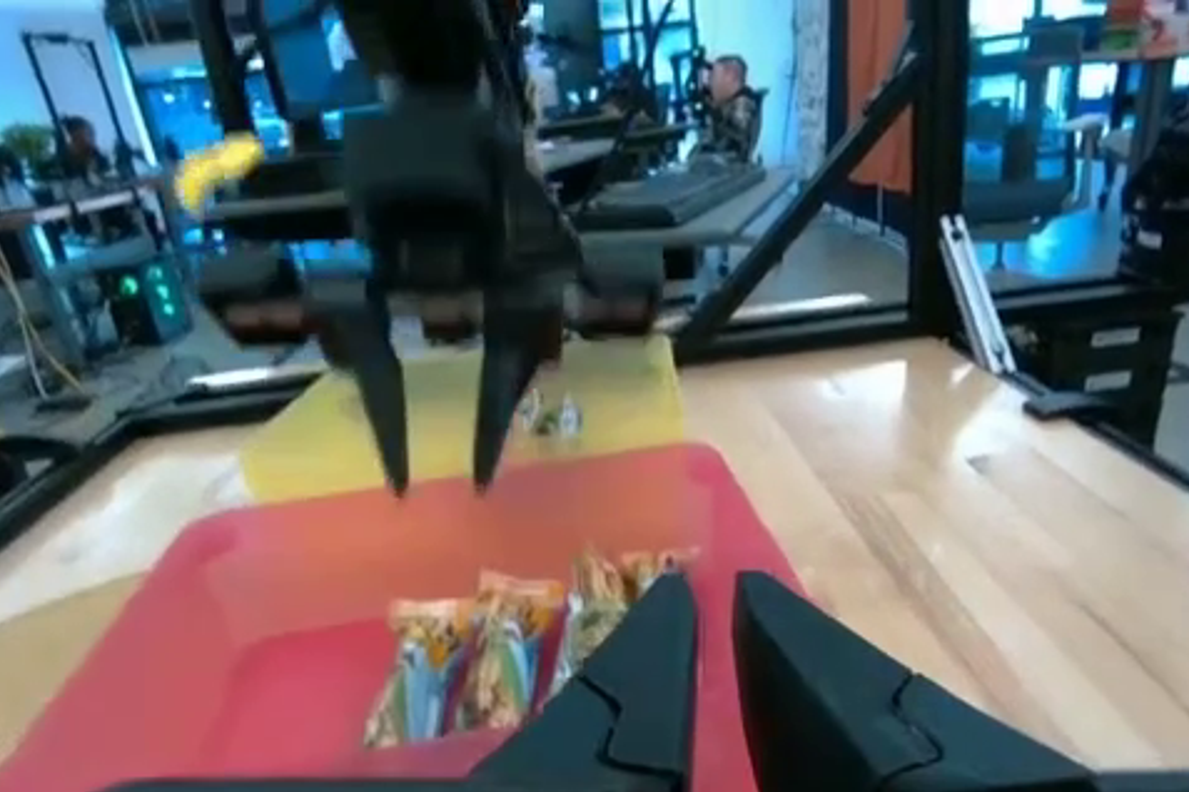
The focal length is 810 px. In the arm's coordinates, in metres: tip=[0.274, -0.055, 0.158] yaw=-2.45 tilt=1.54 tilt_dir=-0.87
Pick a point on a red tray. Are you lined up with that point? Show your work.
Red tray: pixel (220, 688)
Where the gripper would land, going straight down: below the image
Offset right in the image ≈ -0.211 m
Offset up in the image ≈ 0.203 m
Image right, in the arm's axes = (cos(yaw), sin(yaw)) = (cos(-2.45), sin(-2.45)) = (-0.770, -0.638)
Image up, in the arm's axes = (-sin(yaw), cos(yaw)) = (0.638, -0.770)
Move = offset right · image right + offset up · image up = -0.211 · (-0.770, -0.638) + 0.203 · (0.638, -0.770) = (0.292, -0.022) m
Target = tip + move = (0.274, -0.055) + (0.292, -0.022) = (0.566, -0.077) m
Distance to move = √(0.292² + (-0.022)²) = 0.293 m
Lined up (within 0.02 m)? 0.293 ≥ 0.02, so no
